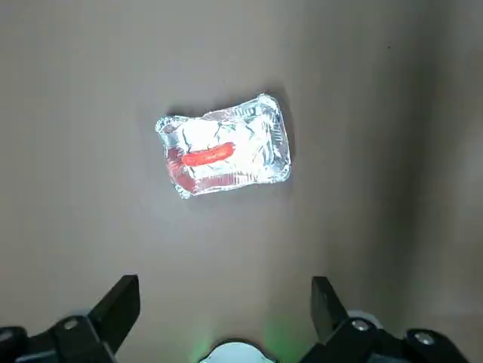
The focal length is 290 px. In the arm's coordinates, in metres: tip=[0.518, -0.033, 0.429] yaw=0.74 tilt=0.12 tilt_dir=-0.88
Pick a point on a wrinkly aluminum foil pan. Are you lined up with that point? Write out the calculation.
Wrinkly aluminum foil pan: at (273, 146)
Going straight down, the gripper lands at: (243, 158)
Gap right in the image ≈ 0.058 m
Gap up in the image ≈ 0.025 m
Image right, in the arm's axes = (cos(yaw), sin(yaw)) = (cos(0.74), sin(0.74)) = (0.738, 0.674)
Image up, in the arm's axes = (-sin(yaw), cos(yaw)) = (-0.674, 0.738)
Move = gap right × image right + gap up × image up = 0.058 × (0.738, 0.674) + 0.025 × (-0.674, 0.738) = (0.026, 0.058) m
New position = tip + move = (0.518, -0.033) + (0.026, 0.058) = (0.544, 0.025) m
Length of the move = √(0.026² + 0.058²) = 0.064 m
Lined up (within 0.02 m)? 0.064 ≥ 0.02, so no
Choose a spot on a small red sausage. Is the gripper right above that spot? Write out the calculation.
Small red sausage: at (207, 156)
Going straight down, the gripper lands at: (243, 158)
Gap right in the image ≈ -0.068 m
Gap up in the image ≈ 0.005 m
Image right, in the arm's axes = (cos(yaw), sin(yaw)) = (cos(0.74), sin(0.74)) = (0.738, 0.674)
Image up, in the arm's axes = (-sin(yaw), cos(yaw)) = (-0.674, 0.738)
Move = gap right × image right + gap up × image up = -0.068 × (0.738, 0.674) + 0.005 × (-0.674, 0.738) = (-0.054, -0.042) m
New position = tip + move = (0.518, -0.033) + (-0.054, -0.042) = (0.464, -0.075) m
Length of the move = √((-0.054)² + (-0.042)²) = 0.068 m
Lined up (within 0.02 m)? 0.068 ≥ 0.02, so no
